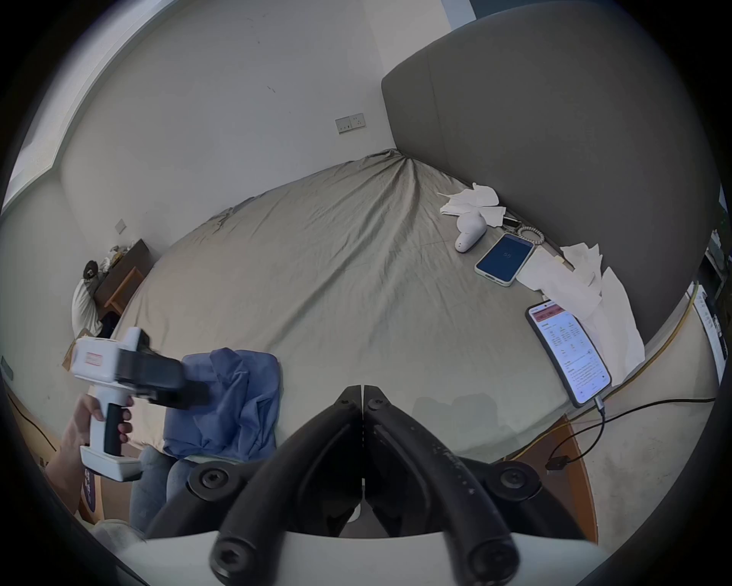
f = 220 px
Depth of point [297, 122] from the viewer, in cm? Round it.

102

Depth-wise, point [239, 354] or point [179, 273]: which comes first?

point [239, 354]

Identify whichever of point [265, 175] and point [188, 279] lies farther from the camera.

point [265, 175]

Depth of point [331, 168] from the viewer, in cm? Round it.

123

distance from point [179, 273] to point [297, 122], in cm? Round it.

109

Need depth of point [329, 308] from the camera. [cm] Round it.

38

